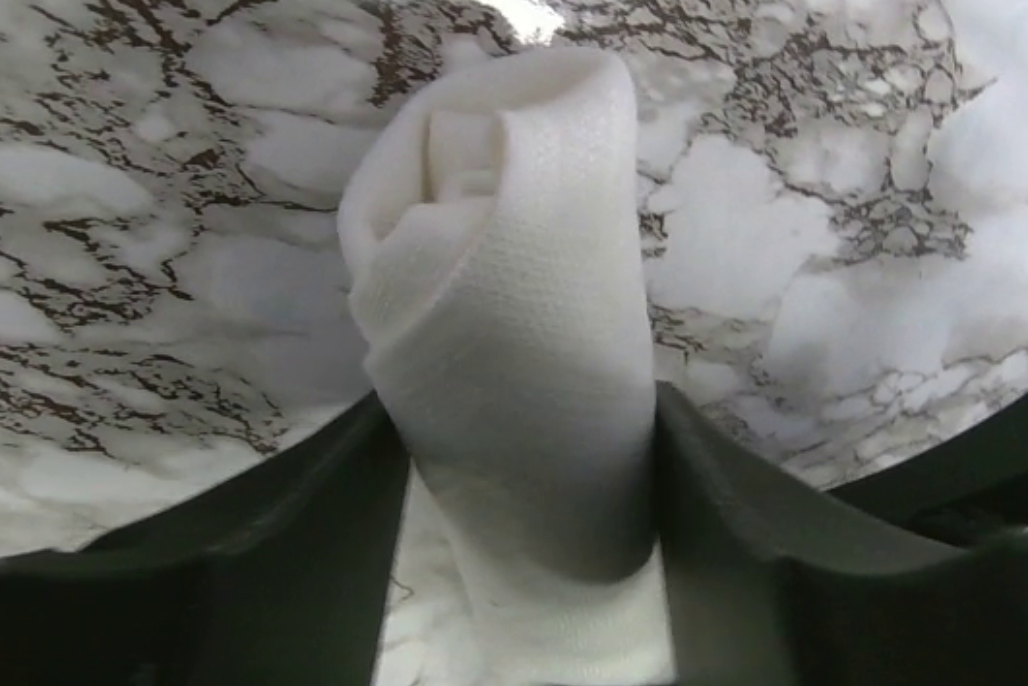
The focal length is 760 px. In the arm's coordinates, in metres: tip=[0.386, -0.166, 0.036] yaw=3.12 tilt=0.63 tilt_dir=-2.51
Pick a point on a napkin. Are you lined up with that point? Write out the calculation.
Napkin: pixel (508, 297)
Spot straight below the gripper: (528, 399)
Gap right in the image ≈ -0.013 m
Gap up in the image ≈ 0.037 m
Image right, in the arm's axes = (cos(yaw), sin(yaw)) = (cos(3.12), sin(3.12)) = (-1.000, 0.022)
Image up, in the arm's axes = (-sin(yaw), cos(yaw)) = (-0.022, -1.000)
Move = gap right × image right + gap up × image up = -0.013 × (-1.000, 0.022) + 0.037 × (-0.022, -1.000) = (0.012, -0.037) m
Target = tip + move = (0.386, -0.166) + (0.012, -0.037) = (0.398, -0.203) m
Distance to move = √(0.012² + (-0.037)²) = 0.039 m
Lined up (within 0.02 m)? 0.039 ≥ 0.02, so no
